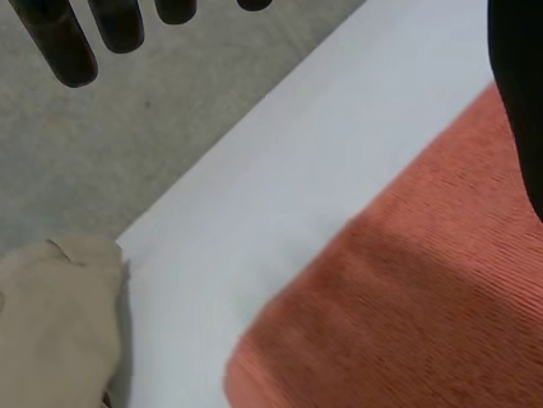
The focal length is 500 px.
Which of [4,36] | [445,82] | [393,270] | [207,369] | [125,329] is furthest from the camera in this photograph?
[4,36]

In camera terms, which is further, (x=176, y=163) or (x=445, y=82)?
(x=176, y=163)

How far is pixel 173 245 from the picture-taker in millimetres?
502

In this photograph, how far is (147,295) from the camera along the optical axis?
0.45 metres

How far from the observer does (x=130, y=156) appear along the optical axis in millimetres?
655

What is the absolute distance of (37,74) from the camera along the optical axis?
1.950 feet

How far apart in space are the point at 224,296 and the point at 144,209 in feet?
1.17

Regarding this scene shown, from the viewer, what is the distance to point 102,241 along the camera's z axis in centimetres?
51.5

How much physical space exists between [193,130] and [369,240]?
1.435 ft

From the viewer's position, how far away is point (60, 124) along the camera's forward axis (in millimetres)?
617

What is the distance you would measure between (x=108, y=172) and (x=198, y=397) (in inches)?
16.70

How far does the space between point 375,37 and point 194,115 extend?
0.842 ft

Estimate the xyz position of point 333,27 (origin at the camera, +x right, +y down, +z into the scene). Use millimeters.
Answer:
(86, -247, 694)

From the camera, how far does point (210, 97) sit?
2.189ft

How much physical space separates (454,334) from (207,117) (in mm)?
525

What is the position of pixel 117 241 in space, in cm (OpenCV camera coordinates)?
(-20.4, 5.0, 66.4)

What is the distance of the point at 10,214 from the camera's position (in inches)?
24.67

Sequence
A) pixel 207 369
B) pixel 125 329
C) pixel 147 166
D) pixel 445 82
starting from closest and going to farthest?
pixel 207 369, pixel 445 82, pixel 125 329, pixel 147 166

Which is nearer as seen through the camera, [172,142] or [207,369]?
[207,369]

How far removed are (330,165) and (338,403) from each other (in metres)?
0.21

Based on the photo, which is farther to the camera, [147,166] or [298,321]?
[147,166]

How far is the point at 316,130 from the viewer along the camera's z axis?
1.515ft

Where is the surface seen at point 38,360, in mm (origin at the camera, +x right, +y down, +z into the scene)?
(-155, 104, 333)
